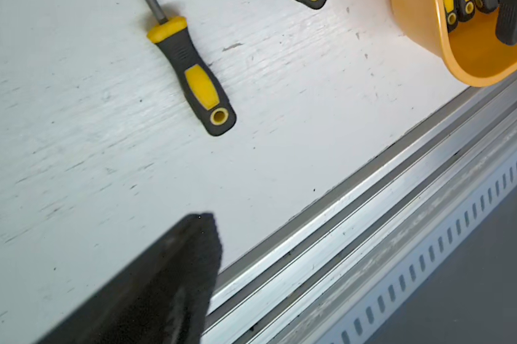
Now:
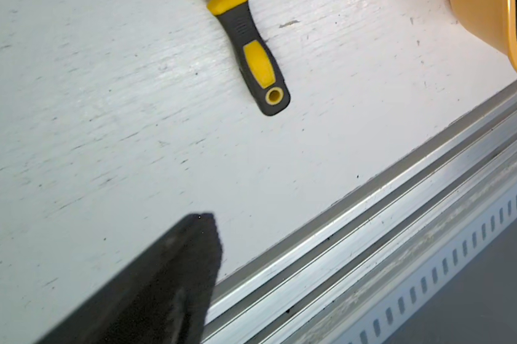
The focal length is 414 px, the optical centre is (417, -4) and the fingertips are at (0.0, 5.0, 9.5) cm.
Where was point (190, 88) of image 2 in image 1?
[134, 115]
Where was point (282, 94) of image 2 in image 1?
[227, 115]
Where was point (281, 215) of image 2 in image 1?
[238, 234]
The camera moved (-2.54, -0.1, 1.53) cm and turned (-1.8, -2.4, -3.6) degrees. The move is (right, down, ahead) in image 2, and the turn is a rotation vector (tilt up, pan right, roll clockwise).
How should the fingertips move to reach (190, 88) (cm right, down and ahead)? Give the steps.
Same point in image 1: (134, 115)
Lens distortion: small
Corrected for the turn = (134, 115) rotated by (1.8, 2.4, 3.6) degrees = (155, 81)
Disparity in x = 155 - 190 = -35 px
Pixels from centre = 155 - 417 = -262 px
Depth = (focal length * move right - pixels from centre * move ahead) / disparity = (414 * (-2.54) - (-262) * 1.53) / (-35) = (-1051.56 - (-400.86)) / (-35) = -650.7 / (-35) = 18.6 cm
Right of the camera ≈ -10.3 cm
Down from the camera ≈ 3.9 cm
Offset = (right, down, depth) - fingertips = (-10.3, 3.9, 18.6) - (0.0, 5.0, 9.5) = (-10.3, -1.1, 9.1) cm
Would the fingertips close on that exact spot? no
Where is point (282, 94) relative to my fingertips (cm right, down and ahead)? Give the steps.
Same point in image 1: (227, 115)
Lens distortion: small
Corrected for the turn = (227, 115) rotated by (1.8, 2.4, 3.6) degrees = (243, 88)
Disparity in x = 243 - 282 = -39 px
Pixels from centre = 243 - 417 = -174 px
Depth = (focal length * move right - pixels from centre * move ahead) / disparity = (414 * (-2.54) - (-174) * 1.53) / (-39) = (-1051.56 - (-266.22)) / (-39) = -785.34 / (-39) = 20.1 cm
Right of the camera ≈ -6.6 cm
Down from the camera ≈ 4.5 cm
Offset = (right, down, depth) - fingertips = (-6.6, 4.5, 20.1) - (0.0, 5.0, 9.5) = (-6.6, -0.5, 10.6) cm
Would the fingertips close on that exact spot? no
